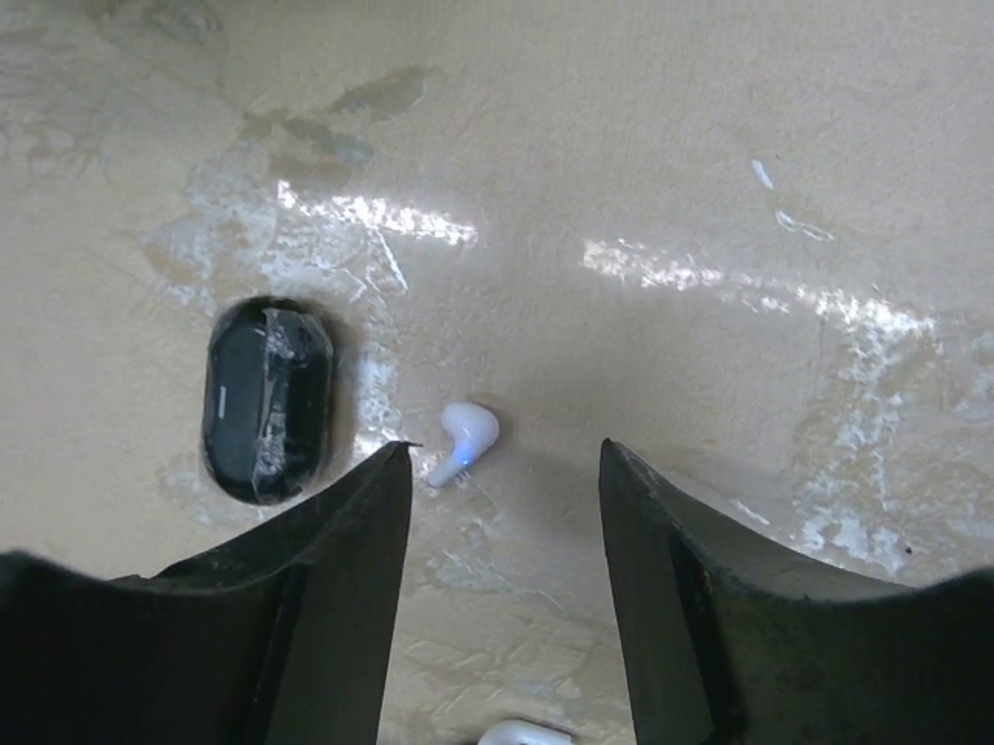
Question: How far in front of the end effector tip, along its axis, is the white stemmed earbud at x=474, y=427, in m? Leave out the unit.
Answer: 0.030

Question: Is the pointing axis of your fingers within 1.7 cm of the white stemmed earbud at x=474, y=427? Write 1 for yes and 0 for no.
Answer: 0

